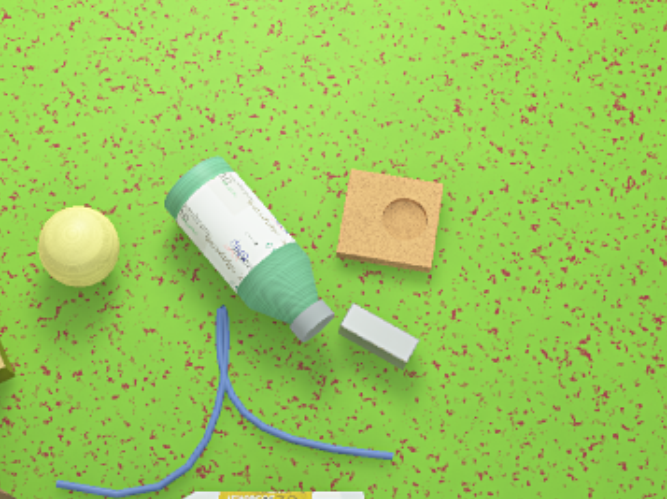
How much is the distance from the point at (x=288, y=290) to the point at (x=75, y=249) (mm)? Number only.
148
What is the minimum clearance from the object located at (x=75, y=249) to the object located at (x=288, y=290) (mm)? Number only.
39
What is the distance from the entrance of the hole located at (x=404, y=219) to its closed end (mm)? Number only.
6
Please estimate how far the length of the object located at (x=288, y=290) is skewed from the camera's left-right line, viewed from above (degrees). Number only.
50
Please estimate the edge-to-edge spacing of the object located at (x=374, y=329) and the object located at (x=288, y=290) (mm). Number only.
6
